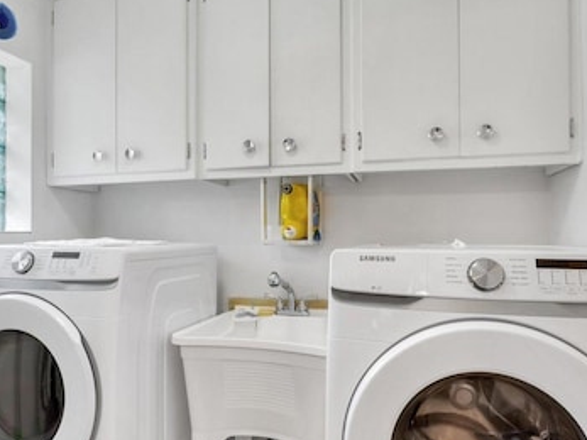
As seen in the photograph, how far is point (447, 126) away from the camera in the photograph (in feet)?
4.92

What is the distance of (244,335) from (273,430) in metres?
0.31

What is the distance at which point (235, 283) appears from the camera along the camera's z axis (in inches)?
77.6

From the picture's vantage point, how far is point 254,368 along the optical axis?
52.2 inches

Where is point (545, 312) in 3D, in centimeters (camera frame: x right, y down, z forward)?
(50, 18, 86)

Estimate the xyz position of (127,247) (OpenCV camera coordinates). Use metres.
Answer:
(-0.49, 0.08, 1.28)

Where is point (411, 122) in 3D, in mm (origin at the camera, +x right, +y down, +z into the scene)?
(416, -340, 1528)

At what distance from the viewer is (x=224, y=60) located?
1737 mm

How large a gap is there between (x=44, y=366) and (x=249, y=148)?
39.3 inches

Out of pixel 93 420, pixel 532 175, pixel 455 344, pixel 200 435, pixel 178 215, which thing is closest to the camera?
pixel 455 344

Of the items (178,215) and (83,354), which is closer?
(83,354)

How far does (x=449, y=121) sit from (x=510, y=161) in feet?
0.80

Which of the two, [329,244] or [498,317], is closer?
[498,317]

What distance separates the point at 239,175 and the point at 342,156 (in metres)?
0.42

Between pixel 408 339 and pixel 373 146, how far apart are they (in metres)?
0.84

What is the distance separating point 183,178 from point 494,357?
4.39 ft

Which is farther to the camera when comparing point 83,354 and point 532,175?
point 532,175

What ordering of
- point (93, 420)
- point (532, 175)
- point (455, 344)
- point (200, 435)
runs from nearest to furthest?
point (455, 344)
point (93, 420)
point (200, 435)
point (532, 175)

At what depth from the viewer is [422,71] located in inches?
59.8

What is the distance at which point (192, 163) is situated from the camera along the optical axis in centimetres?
177

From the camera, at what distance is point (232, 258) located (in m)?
1.99

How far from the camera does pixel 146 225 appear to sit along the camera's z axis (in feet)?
6.98

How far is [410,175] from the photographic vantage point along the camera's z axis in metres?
1.81
